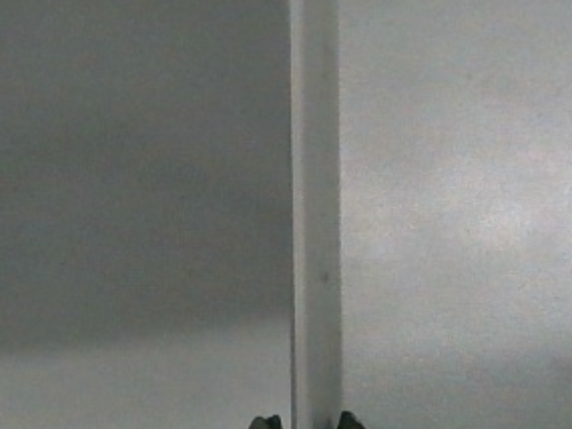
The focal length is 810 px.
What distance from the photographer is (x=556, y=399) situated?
110 mm

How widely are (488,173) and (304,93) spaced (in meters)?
0.028

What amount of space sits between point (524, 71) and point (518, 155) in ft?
0.039

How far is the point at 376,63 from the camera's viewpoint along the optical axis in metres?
0.114

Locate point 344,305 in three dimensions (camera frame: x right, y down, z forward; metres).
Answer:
(0.008, 0.012, 0.110)

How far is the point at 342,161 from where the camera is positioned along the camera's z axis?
113mm

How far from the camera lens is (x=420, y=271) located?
0.366 feet

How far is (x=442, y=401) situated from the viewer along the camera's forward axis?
10.8 centimetres

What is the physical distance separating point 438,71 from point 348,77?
1.3cm

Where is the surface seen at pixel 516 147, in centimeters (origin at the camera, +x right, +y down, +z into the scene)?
(3.1, -0.9, 11.5)

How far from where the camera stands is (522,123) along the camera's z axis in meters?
0.115

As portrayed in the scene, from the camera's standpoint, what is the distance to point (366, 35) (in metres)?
0.114

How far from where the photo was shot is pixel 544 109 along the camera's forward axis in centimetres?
11.6

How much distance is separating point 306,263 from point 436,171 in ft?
0.072

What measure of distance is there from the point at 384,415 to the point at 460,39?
0.053 meters

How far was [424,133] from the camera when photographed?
114 mm

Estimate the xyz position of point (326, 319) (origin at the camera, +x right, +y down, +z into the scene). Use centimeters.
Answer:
(0.5, 1.4, 10.9)
